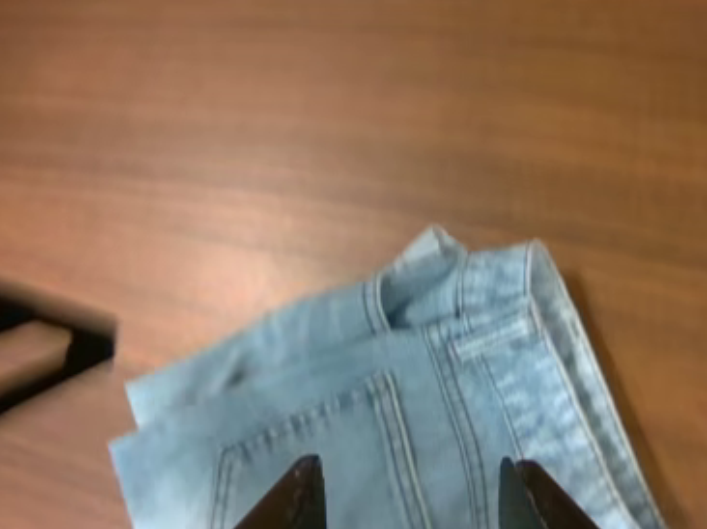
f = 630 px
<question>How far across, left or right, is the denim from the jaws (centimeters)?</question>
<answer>0.6 cm to the left</answer>
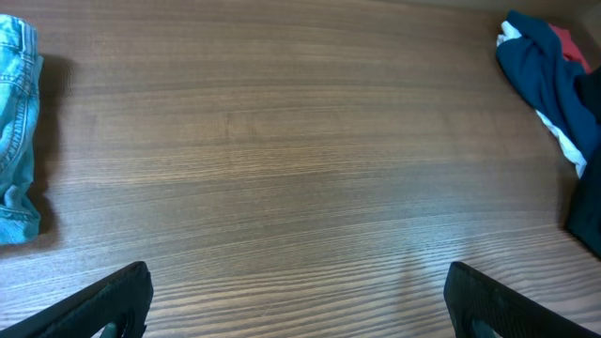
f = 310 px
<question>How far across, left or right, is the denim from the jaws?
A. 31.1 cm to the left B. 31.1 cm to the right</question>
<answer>A.</answer>
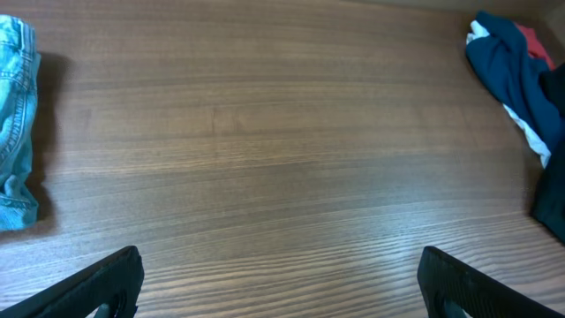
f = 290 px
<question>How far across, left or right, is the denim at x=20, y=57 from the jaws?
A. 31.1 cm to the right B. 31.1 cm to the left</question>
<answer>B.</answer>
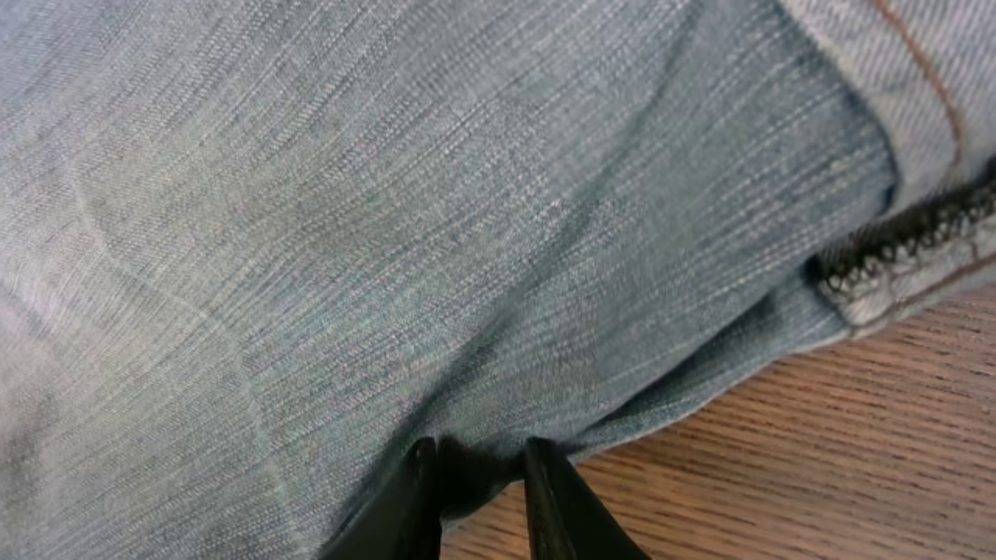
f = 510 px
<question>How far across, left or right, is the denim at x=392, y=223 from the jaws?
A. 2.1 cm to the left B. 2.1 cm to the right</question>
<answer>A.</answer>
